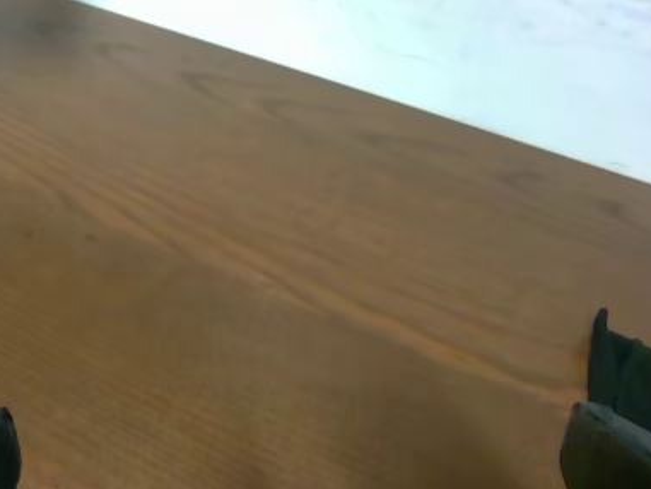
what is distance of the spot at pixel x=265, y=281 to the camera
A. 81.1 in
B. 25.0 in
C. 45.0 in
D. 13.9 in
D.
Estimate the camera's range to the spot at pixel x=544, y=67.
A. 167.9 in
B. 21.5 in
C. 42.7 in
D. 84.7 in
B.
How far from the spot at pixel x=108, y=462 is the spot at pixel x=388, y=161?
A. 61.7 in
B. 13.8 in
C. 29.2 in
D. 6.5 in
B.
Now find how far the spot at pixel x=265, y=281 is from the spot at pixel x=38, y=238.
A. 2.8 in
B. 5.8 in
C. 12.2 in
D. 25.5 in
B.
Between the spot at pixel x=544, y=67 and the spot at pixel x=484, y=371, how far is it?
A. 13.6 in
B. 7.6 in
A.
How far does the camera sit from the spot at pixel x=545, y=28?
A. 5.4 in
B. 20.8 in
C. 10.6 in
B.
